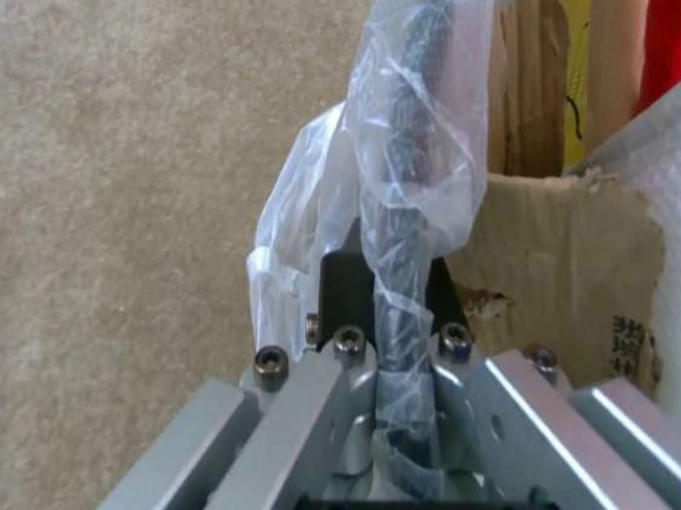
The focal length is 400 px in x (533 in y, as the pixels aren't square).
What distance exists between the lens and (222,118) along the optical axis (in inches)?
16.64

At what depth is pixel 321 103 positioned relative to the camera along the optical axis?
455mm

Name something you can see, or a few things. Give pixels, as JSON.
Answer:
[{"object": "plastic liner", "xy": [412, 115]}]

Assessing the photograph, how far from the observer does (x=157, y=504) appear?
0.201ft

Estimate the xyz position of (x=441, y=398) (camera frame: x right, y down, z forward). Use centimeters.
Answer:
(2.5, 2.7, 10.0)

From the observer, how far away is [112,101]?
0.401 m

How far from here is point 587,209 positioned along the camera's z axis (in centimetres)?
14.0

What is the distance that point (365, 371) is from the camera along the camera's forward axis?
0.096m

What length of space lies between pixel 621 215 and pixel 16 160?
46.3 cm

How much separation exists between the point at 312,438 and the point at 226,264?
320 millimetres

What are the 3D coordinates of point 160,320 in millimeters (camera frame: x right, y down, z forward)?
(-159, 44, 347)

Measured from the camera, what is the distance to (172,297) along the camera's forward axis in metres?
0.355

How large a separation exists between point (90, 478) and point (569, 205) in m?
0.349

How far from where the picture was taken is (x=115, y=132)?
391mm

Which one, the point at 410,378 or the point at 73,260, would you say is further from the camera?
the point at 73,260

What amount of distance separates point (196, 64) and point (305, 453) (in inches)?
17.24

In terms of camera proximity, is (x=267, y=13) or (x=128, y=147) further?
(x=267, y=13)

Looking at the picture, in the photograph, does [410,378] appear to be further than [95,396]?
No
